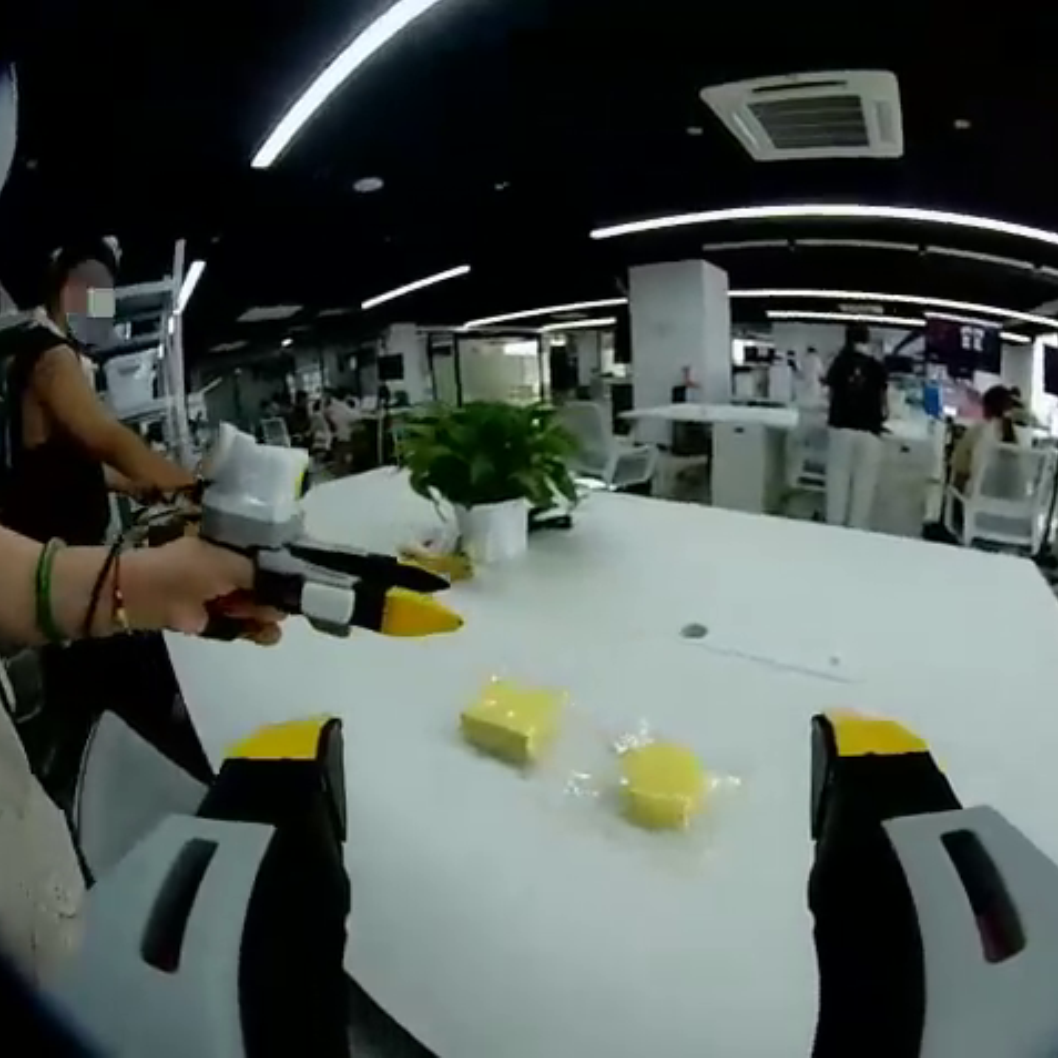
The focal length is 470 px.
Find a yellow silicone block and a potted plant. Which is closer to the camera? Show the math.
Yellow silicone block: pixel (666, 786), depth ≈ 34.6 cm
Potted plant: pixel (489, 458), depth ≈ 80.6 cm
Comparison: 34.6 < 80.6
Answer: yellow silicone block
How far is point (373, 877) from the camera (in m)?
0.278
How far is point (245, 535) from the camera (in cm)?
23.6
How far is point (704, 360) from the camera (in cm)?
523.7
